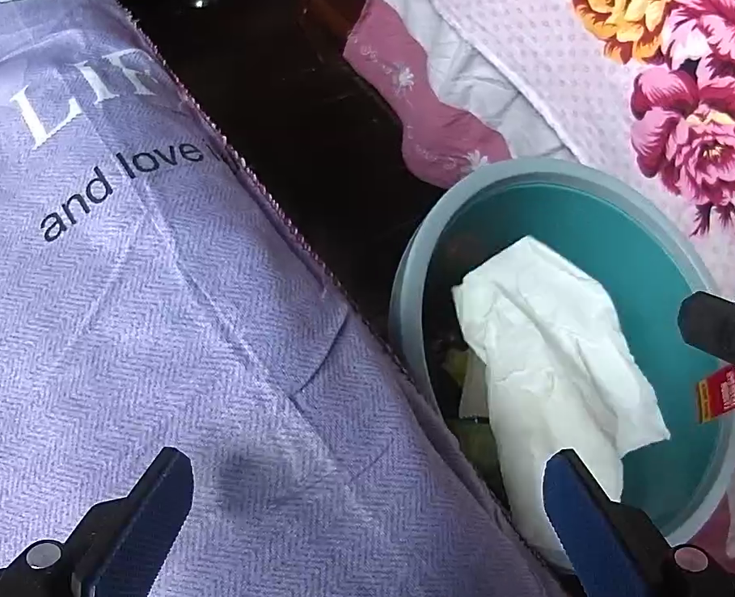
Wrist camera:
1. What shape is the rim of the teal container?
Round
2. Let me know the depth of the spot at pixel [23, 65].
167 mm
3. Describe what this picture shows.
A gripper is held over a purple fabric with printed words, next to a round teal bin with crumpled white paper or cloth in it and a pink floral fabric at the upper right.
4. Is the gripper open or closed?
The gripper is open, with its two jaws spread wide apart.
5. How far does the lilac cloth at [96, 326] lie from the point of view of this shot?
134 mm
